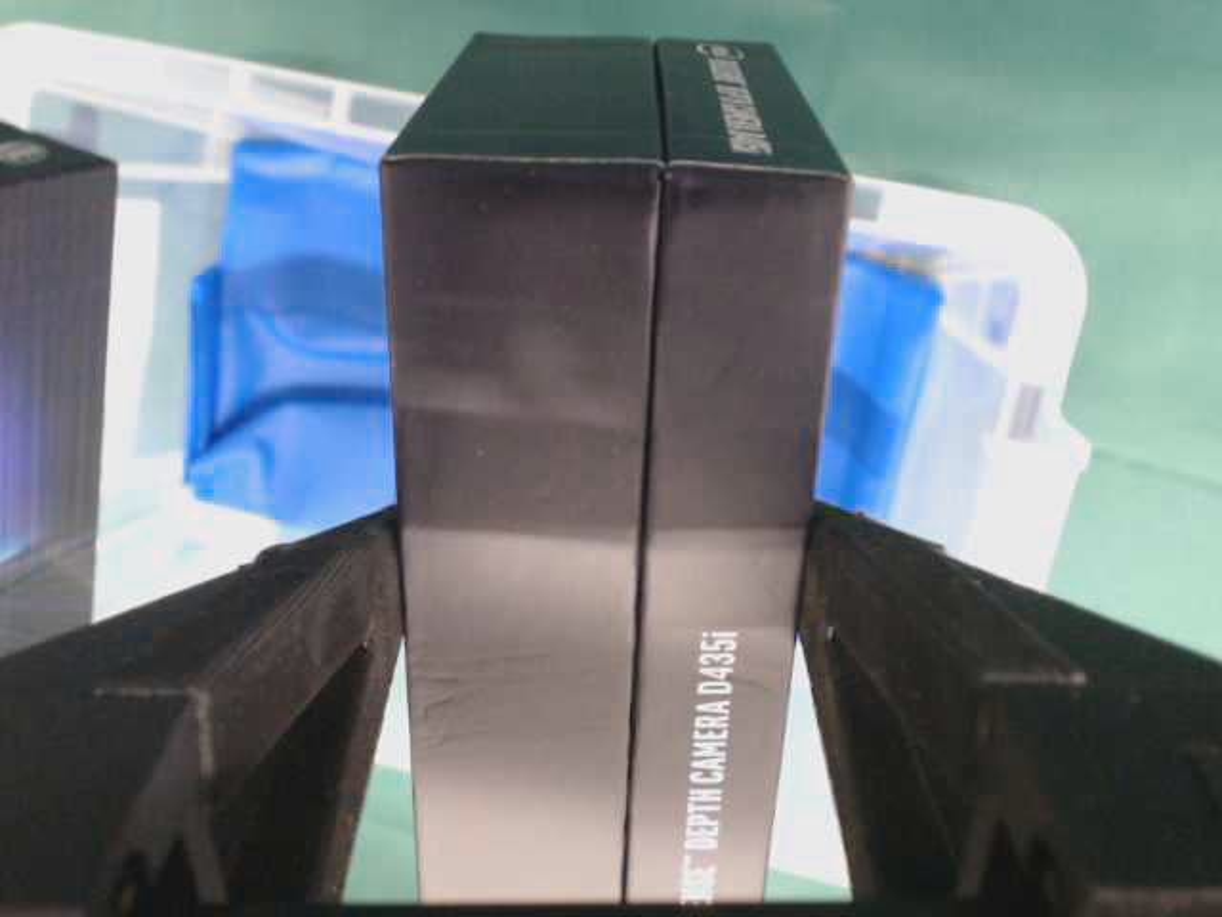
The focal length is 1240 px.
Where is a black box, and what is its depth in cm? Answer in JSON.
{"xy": [520, 182], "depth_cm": 11.8}
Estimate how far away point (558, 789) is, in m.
0.16
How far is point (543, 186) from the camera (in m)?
0.12
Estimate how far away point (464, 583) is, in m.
0.14
